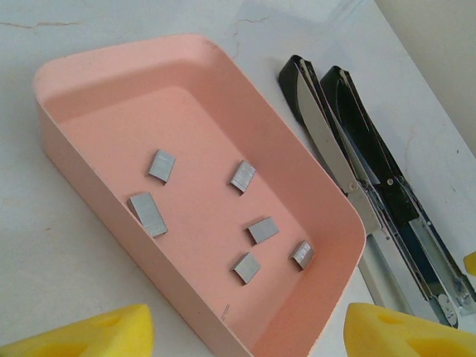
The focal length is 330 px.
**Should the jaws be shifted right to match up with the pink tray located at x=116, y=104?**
nope

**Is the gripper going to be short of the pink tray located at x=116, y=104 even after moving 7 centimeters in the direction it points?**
yep

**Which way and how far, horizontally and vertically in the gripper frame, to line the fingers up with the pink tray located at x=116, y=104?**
left 8.2 centimeters and up 3.7 centimeters

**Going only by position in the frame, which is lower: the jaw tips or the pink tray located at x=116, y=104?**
the jaw tips

